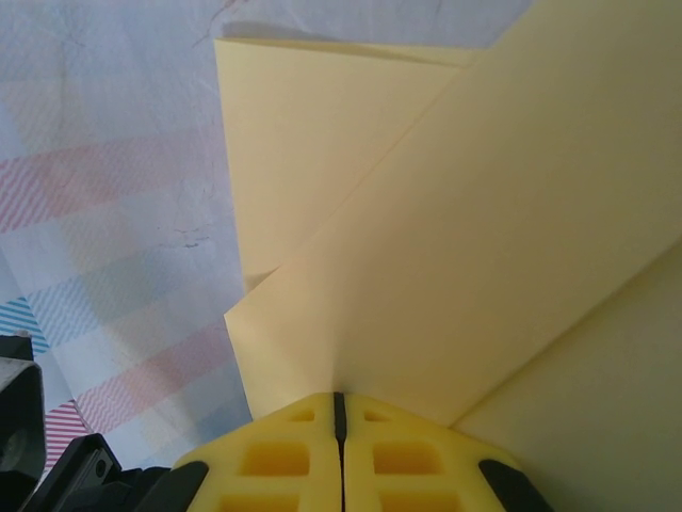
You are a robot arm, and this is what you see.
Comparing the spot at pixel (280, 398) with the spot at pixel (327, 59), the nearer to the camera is the spot at pixel (327, 59).
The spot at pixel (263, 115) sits 7.6 cm from the camera.
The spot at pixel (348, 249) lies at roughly 7.2 cm from the camera.
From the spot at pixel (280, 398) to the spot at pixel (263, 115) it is 7.2 cm.
